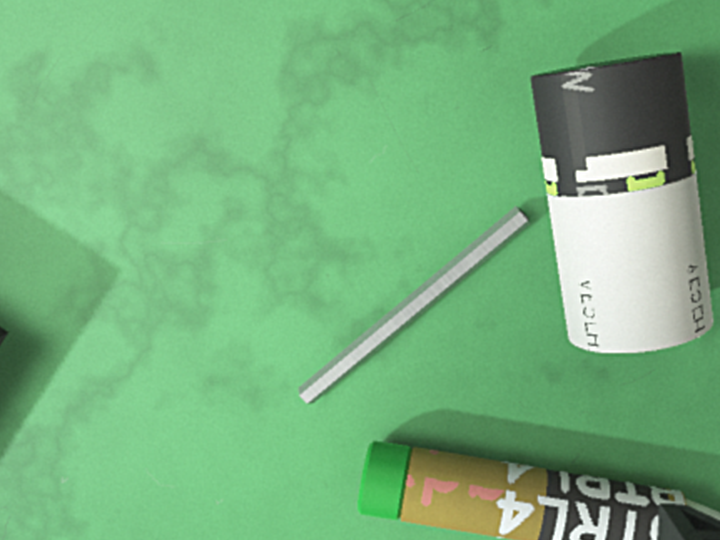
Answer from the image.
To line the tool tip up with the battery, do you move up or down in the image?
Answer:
up
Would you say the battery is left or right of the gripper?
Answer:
right
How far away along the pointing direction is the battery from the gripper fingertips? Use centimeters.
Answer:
7.1
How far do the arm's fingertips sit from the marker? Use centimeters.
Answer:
10.2
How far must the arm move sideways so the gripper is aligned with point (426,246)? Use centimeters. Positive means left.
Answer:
-0.9
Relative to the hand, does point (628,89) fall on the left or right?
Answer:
right
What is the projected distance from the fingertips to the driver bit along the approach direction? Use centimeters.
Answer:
10.0
